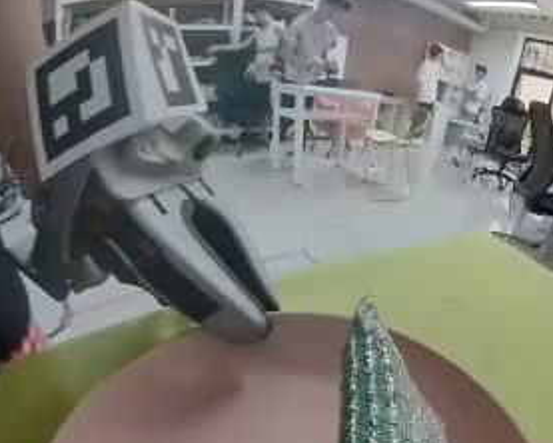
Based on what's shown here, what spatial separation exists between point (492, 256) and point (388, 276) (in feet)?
0.543

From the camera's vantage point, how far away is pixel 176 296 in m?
0.170

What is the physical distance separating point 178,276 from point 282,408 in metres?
0.098

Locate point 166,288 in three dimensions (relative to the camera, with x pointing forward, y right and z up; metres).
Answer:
(0.169, -0.061, -0.034)

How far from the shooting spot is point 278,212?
2340 mm

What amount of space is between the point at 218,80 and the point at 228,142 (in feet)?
2.517

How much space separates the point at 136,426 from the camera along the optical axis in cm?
15.6

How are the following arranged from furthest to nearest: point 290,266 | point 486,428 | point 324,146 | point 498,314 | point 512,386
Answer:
point 324,146 → point 290,266 → point 498,314 → point 512,386 → point 486,428

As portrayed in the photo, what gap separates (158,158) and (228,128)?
4112mm

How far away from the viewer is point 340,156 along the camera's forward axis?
11.282 ft

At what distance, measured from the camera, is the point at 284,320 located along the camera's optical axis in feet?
0.621

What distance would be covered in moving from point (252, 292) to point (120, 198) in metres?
0.096

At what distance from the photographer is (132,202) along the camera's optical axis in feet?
0.520

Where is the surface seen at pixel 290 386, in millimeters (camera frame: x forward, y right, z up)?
(176, 4, -102)

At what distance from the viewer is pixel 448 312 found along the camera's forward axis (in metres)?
0.236

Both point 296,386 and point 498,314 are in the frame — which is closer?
point 296,386

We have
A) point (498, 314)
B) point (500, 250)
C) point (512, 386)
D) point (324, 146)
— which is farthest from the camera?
point (324, 146)

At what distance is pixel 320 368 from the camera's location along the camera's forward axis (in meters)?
0.181

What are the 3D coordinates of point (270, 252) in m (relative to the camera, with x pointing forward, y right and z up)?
(1.833, -0.038, -0.178)

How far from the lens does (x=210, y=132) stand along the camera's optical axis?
0.677 ft

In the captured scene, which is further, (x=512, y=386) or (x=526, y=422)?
(x=512, y=386)

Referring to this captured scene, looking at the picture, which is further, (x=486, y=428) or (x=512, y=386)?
(x=512, y=386)

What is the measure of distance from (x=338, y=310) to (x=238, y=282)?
4.17 inches
